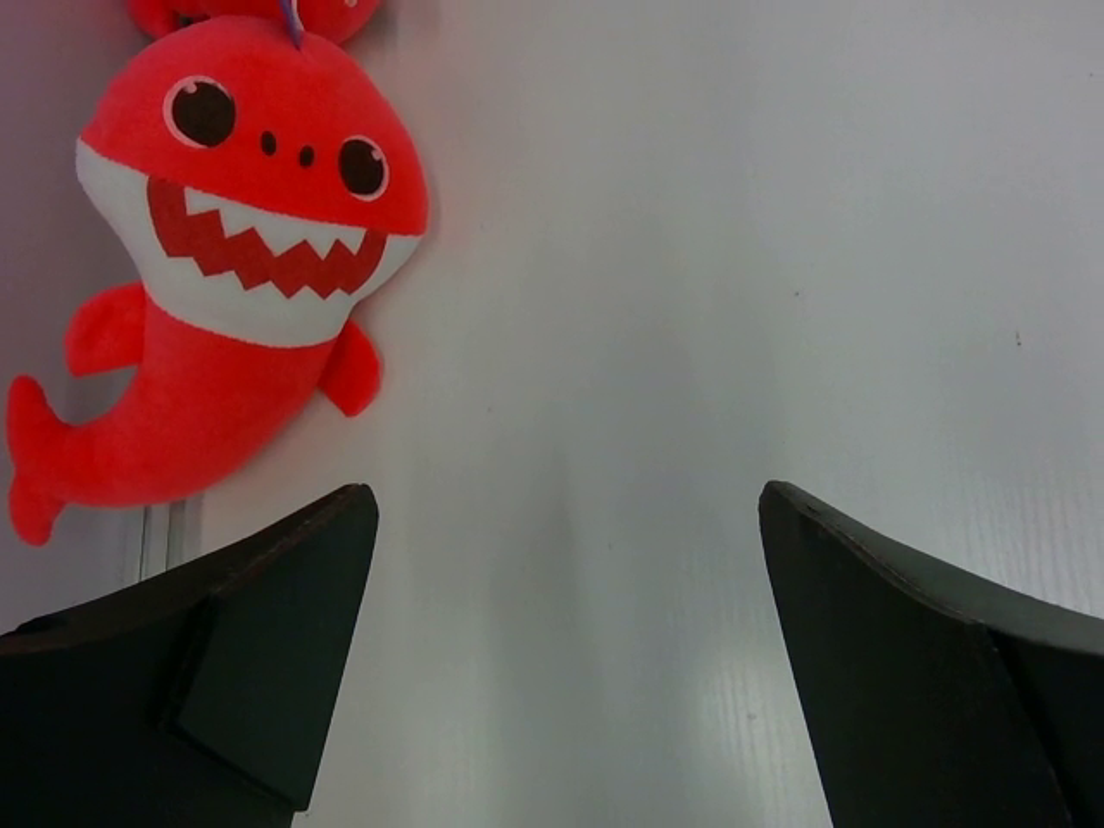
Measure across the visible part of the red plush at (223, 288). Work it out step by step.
Physical size ~ 18.3 cm
Edge pixels: (165, 501), (291, 42)
Apparent size = sqrt((291 - 165)**2 + (501 - 42)**2) = 476 px
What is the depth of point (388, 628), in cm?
27.6
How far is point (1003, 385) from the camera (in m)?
0.257
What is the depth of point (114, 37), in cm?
36.7
